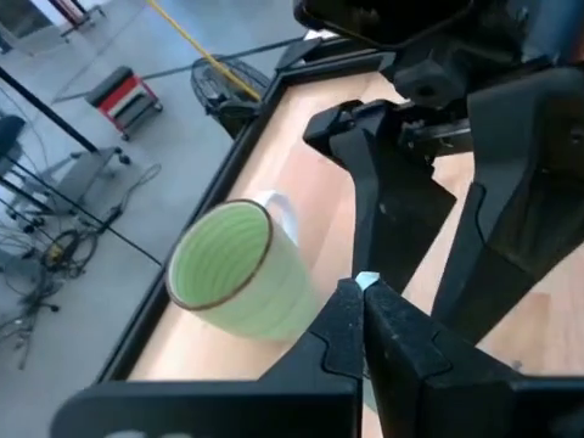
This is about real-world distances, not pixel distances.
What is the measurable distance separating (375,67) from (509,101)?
0.43 m

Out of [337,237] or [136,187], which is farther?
[136,187]

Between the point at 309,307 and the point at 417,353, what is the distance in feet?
0.81

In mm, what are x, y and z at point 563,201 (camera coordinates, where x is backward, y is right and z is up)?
(-112, 82, 5)

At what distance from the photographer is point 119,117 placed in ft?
10.13

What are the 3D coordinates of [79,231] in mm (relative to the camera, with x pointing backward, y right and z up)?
(-2507, -1298, -80)

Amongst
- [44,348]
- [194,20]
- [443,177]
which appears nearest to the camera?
[443,177]

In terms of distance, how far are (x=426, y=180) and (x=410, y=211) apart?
0.057 feet

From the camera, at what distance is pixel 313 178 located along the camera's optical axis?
1.424ft

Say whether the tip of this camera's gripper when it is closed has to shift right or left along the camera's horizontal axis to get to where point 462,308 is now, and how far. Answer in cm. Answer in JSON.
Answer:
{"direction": "right", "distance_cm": 2.9}

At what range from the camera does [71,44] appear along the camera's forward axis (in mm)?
5529

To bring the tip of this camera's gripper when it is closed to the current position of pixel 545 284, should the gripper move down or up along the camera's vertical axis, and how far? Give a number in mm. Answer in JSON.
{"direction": "down", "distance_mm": 24}

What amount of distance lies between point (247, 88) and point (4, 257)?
6.752ft

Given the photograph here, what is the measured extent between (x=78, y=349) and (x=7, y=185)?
139.6cm

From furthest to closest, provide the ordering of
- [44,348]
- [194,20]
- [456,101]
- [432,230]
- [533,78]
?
[194,20], [44,348], [432,230], [456,101], [533,78]

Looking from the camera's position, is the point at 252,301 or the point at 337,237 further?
the point at 337,237

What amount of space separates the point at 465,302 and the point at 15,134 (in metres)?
3.34

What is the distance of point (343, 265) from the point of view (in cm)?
34.4

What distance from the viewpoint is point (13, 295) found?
2.40 metres

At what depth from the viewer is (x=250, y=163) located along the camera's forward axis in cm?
51.1

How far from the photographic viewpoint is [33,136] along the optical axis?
338.5cm

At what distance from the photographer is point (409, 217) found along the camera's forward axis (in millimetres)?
158

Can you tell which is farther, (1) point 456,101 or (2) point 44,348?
(2) point 44,348

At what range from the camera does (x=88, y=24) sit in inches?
228.94

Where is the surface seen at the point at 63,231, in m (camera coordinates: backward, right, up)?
(-2.577, -1.431, -0.082)

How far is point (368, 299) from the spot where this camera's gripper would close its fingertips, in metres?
0.02

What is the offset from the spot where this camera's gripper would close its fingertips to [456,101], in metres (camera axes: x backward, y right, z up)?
(-0.031, 0.042, 0.063)
